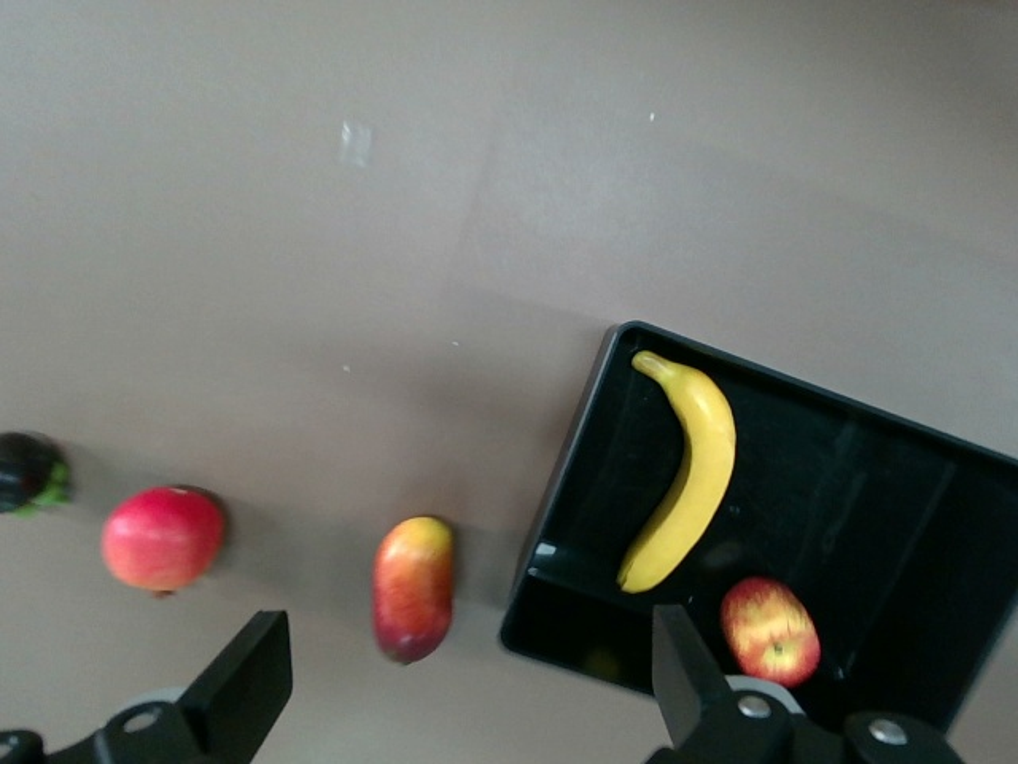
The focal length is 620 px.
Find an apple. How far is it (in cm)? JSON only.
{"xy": [772, 632], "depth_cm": 45.2}
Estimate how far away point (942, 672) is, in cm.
45.6
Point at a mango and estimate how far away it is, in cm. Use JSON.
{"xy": [414, 586], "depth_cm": 46.8}
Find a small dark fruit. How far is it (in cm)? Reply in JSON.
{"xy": [31, 473], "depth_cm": 47.1}
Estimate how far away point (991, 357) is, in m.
0.47
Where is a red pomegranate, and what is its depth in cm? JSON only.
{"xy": [161, 538], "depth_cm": 45.1}
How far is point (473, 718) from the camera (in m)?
0.55
